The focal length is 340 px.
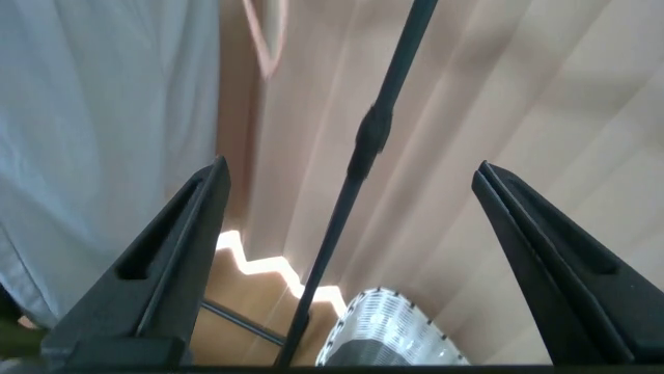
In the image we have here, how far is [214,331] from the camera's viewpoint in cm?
84.8

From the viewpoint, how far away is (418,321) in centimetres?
57.9

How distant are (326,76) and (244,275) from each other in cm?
62.7

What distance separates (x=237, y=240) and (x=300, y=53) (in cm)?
61.3

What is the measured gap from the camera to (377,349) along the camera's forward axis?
66.4cm

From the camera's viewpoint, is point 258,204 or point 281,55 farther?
point 258,204

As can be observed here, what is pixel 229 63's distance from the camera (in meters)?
0.64

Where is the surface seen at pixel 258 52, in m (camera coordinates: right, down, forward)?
(-0.127, -0.242, 0.599)

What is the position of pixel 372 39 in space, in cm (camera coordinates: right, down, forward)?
(6.9, -23.7, 53.5)

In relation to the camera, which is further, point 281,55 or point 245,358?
point 245,358

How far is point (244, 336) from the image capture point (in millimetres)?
859

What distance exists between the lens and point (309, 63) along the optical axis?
23.25 inches

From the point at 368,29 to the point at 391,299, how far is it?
457 mm

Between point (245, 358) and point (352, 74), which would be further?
point (245, 358)

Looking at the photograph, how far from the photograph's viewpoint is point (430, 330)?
0.57 m

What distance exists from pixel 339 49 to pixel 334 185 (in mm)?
297

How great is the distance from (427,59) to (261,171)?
0.44 metres

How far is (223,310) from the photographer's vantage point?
888mm

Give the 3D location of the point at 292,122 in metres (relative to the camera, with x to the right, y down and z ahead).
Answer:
(-0.076, -0.132, 0.678)

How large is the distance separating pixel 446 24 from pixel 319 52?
208mm

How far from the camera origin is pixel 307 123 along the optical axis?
26.40 inches
